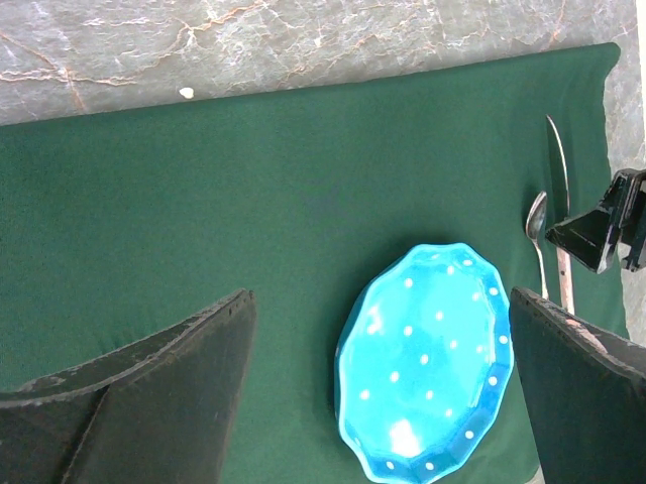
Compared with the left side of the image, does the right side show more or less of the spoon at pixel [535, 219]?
more

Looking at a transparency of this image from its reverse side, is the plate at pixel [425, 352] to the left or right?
left

